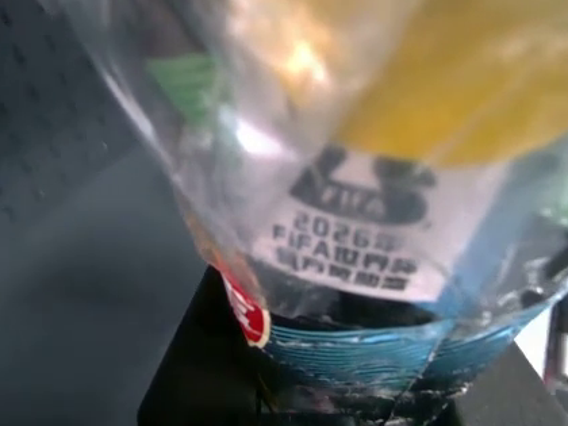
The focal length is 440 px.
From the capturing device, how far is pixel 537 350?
1.569 ft

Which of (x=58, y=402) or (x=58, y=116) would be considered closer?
(x=58, y=402)

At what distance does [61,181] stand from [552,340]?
0.520m

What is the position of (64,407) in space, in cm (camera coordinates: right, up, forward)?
(-12.1, -10.8, 24.3)

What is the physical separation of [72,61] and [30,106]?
0.150 feet

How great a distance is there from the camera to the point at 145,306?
0.296 meters

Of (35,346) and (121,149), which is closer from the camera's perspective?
(35,346)

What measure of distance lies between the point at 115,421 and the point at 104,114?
243 millimetres

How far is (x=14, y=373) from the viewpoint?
0.830 feet

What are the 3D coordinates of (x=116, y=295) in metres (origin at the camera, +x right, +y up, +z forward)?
(-0.112, -0.056, 0.298)

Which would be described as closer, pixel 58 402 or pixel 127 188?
pixel 58 402

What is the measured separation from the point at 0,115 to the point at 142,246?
0.126 meters

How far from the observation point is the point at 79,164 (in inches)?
14.47

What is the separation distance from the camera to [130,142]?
1.331 feet

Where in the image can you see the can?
(399, 181)

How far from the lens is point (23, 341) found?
26.8 cm

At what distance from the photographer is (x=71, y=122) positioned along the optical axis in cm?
34.6

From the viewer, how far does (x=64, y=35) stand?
1.035 ft
